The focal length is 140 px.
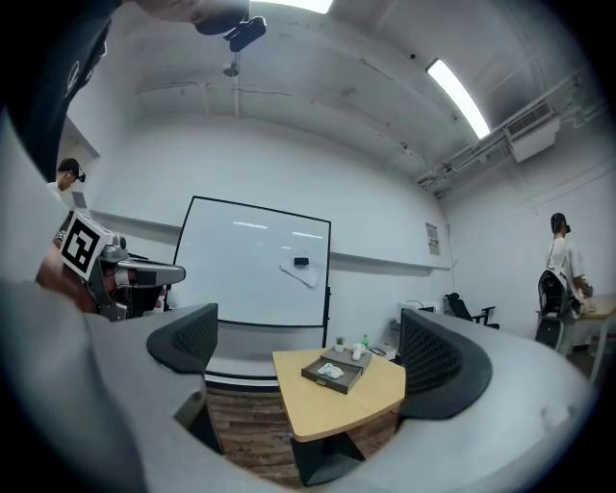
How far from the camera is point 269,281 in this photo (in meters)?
1.029

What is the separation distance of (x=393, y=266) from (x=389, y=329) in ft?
2.907

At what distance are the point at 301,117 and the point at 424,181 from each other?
273.5 centimetres

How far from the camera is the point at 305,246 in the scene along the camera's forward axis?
3.881ft

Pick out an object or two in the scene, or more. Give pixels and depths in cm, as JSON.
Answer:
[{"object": "whiteboard", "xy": [251, 261], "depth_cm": 102.1}]

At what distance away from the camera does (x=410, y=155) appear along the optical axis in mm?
1833

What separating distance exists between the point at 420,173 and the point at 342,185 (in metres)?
2.043

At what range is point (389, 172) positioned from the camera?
2237 millimetres

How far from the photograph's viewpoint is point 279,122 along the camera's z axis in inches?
67.13

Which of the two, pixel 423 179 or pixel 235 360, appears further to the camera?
pixel 423 179

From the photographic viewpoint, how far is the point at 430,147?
184.6 cm

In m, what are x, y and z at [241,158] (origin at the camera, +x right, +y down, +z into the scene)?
(-0.734, -0.940, 1.374)

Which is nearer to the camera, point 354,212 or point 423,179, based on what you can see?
point 354,212

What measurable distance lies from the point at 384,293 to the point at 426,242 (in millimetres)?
1335

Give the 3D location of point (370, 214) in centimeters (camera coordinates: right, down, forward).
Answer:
(80.7, -39.0, 178.8)

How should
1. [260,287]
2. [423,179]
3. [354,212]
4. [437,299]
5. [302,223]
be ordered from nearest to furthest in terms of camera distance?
[260,287] < [302,223] < [354,212] < [437,299] < [423,179]

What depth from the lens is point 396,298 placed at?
179.1 cm

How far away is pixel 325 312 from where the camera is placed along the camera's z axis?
1.108 metres
